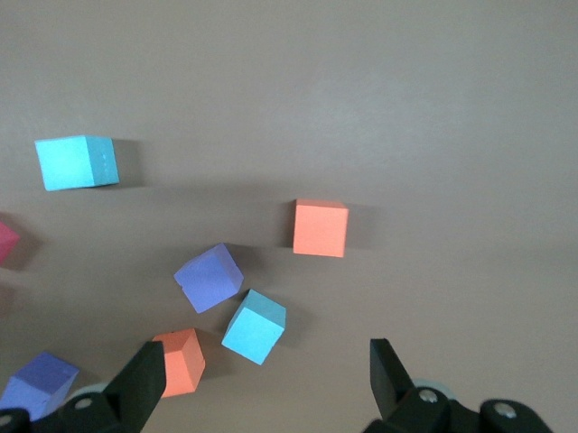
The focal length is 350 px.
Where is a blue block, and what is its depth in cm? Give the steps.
Location: (81, 161)
Endpoints: (74, 136), (79, 187)
Size in pixels = sqrt((79 - 74)^2 + (187 - 136)^2) = 51 px
Actual size: about 6.0 cm
Depth = focal length * actual size / size in pixels = 350 * 6.0 / 51 = 41.2 cm
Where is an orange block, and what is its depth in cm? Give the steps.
Location: (320, 220)
Endpoints: (295, 225), (346, 230)
Size in pixels = sqrt((346 - 295)^2 + (230 - 225)^2) = 51 px
Actual size: about 6.0 cm
Depth = focal length * actual size / size in pixels = 350 * 6.0 / 51 = 41.2 cm
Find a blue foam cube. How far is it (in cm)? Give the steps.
Location: (256, 328)
Endpoints: (241, 353), (272, 300)
Size in pixels = sqrt((272 - 241)^2 + (353 - 300)^2) = 61 px
Actual size: about 8.0 cm
Depth = focal length * actual size / size in pixels = 350 * 8.0 / 61 = 45.9 cm
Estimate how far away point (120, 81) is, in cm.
44.4
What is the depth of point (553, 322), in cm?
48.5
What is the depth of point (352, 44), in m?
0.428
